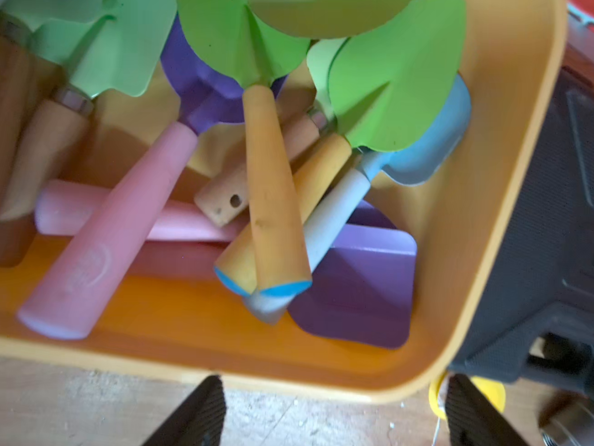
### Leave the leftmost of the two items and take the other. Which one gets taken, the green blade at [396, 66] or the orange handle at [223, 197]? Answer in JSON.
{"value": "the green blade"}

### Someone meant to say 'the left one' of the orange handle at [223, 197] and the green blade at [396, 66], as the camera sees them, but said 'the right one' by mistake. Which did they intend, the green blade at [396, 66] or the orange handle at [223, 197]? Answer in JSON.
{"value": "the orange handle"}

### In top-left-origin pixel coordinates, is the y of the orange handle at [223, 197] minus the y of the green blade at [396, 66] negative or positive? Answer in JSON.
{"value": "positive"}

